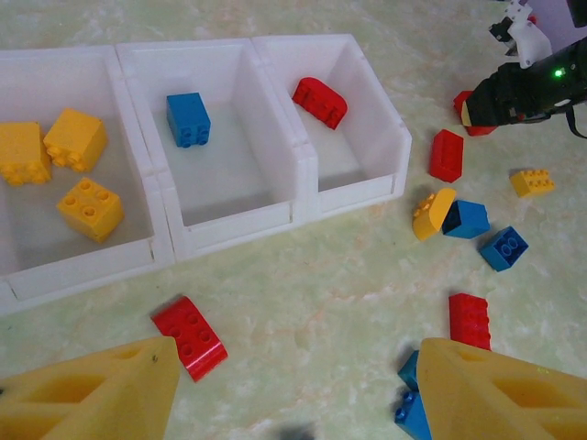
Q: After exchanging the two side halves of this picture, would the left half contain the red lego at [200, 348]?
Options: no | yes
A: no
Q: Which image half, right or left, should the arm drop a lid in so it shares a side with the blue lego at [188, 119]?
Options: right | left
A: left
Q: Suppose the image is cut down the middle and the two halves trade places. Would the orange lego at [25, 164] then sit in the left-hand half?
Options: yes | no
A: no
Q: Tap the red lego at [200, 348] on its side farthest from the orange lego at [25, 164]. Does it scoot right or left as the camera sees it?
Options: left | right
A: left
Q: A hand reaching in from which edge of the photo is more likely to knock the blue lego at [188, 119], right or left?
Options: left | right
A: left
